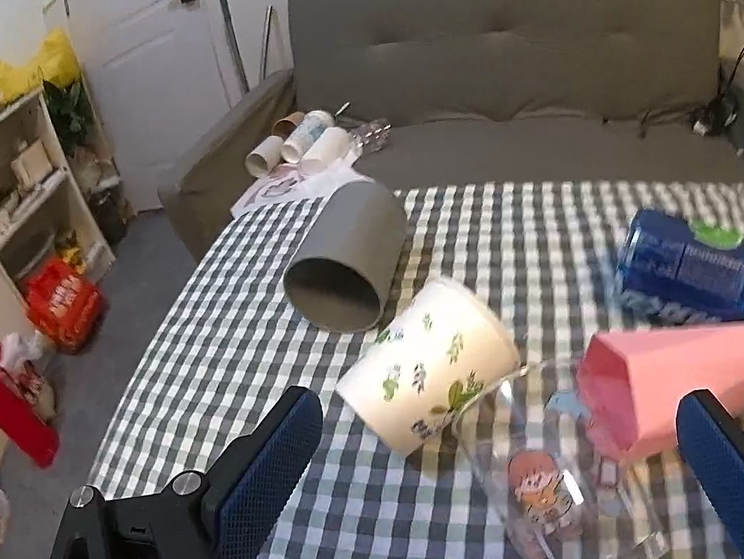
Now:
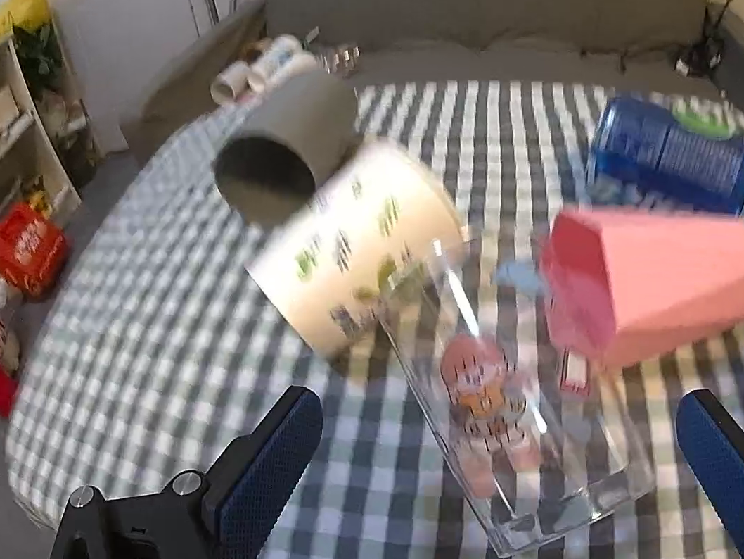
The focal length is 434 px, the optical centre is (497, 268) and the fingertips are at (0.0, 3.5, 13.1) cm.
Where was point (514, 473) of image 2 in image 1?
[560, 542]
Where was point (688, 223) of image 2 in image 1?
[699, 339]
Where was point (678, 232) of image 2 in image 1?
[691, 350]
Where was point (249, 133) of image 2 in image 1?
[318, 256]
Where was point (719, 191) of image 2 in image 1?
[729, 297]
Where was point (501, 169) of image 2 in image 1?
[539, 276]
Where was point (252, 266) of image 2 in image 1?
[337, 382]
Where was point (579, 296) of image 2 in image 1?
[610, 410]
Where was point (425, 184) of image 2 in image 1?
[484, 318]
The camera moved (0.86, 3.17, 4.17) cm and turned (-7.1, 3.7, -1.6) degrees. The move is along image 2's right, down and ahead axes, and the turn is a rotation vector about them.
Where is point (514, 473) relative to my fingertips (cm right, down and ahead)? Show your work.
Same point in image 1: (560, 542)
Lens distortion: too large to triangulate
Depth ≈ 11.2 cm
Right of the camera ≈ 0.5 cm
Down from the camera ≈ 5.7 cm
From the fingertips = (right, down, depth) − fingertips = (0.5, 5.7, 11.2) − (0.0, 3.5, 13.1) = (0.5, 2.2, -1.9) cm
Would the fingertips close on that exact spot? maybe
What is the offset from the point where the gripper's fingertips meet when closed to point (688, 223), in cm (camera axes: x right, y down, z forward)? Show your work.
Same point in image 1: (699, 339)
Lens distortion: too large to triangulate
Depth ≈ 17.0 cm
Right of the camera ≈ 8.1 cm
Down from the camera ≈ -1.9 cm
From the fingertips = (right, down, depth) − fingertips = (8.1, -1.9, 17.0) − (0.0, 3.5, 13.1) = (8.1, -5.4, 3.9) cm
Would the fingertips close on that exact spot? no
